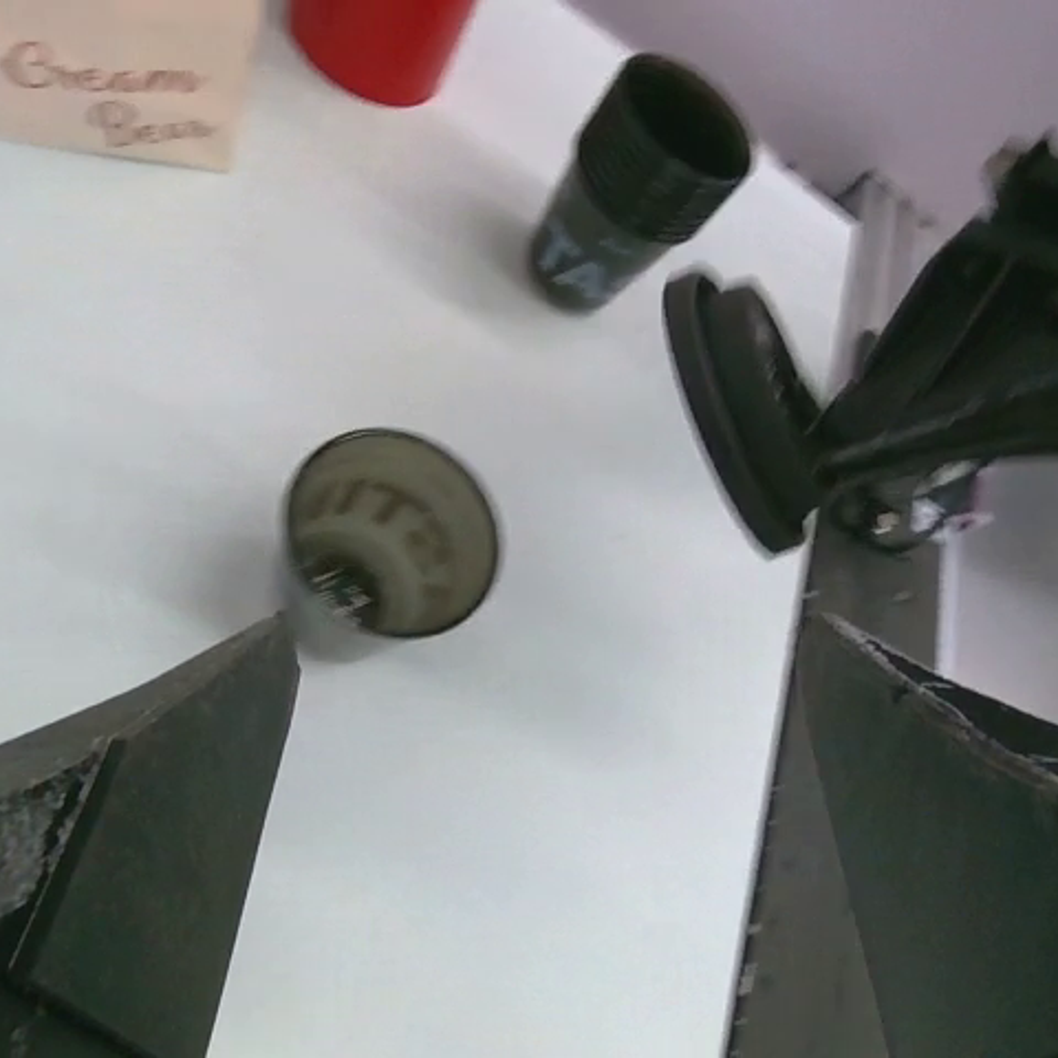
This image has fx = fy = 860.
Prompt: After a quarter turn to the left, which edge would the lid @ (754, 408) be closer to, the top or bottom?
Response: Top.

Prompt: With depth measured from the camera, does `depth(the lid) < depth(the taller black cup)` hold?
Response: Yes.

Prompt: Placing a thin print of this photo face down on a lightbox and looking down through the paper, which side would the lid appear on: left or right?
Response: Left.

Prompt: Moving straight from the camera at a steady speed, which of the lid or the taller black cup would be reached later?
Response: The taller black cup.

